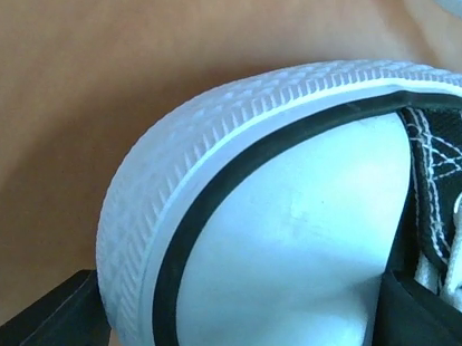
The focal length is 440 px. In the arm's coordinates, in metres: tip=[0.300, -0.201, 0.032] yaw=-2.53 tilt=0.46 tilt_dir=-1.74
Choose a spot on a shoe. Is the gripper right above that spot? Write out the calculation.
Shoe: pixel (259, 211)
Where the gripper would land: (242, 298)
Offset right in the image ≈ -0.003 m
Offset up in the image ≈ 0.024 m
Image right, in the arm's axes = (cos(yaw), sin(yaw)) = (cos(-2.53), sin(-2.53)) = (-0.819, -0.574)
Image up, in the arm's axes = (-sin(yaw), cos(yaw)) = (0.574, -0.819)
Move = offset right × image right + offset up × image up = -0.003 × (-0.819, -0.574) + 0.024 × (0.574, -0.819) = (0.016, -0.018) m
Goal = tip + move = (0.300, -0.201) + (0.016, -0.018) = (0.316, -0.219) m
Distance to move = √(0.016² + (-0.018)²) = 0.024 m
Lined up (within 0.02 m)? 0.024 ≥ 0.02, so no
